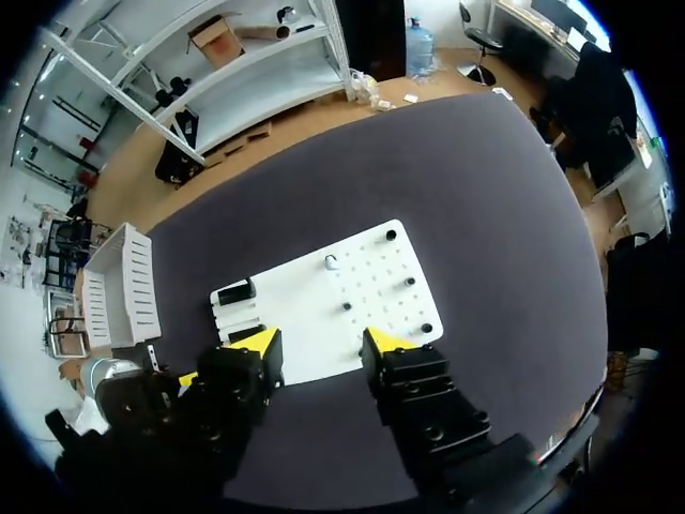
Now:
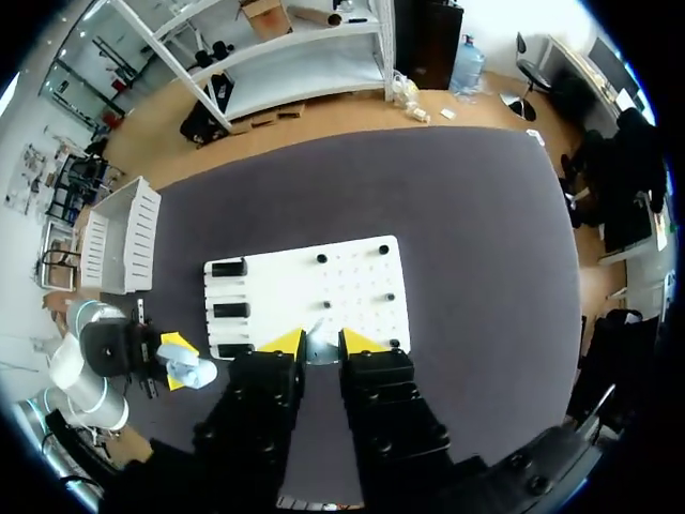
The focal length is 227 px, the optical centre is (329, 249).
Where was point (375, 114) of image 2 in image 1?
[341, 114]
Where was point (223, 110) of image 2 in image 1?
[193, 146]
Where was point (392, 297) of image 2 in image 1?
[412, 281]
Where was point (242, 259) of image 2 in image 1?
[248, 280]
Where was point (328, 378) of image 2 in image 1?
[366, 382]
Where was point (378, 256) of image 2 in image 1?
[387, 243]
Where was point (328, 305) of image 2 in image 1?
[348, 306]
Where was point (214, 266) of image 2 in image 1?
[220, 294]
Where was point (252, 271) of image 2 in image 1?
[261, 290]
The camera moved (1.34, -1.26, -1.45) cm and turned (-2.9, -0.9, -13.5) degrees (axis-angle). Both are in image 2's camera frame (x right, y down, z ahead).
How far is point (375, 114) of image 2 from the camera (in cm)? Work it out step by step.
In image 1: (341, 114)
Lens distortion: too large to triangulate
Depth ≈ 120.4 cm
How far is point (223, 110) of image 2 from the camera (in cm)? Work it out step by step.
In image 1: (193, 146)
Lens distortion: too large to triangulate
Depth ≈ 125.5 cm
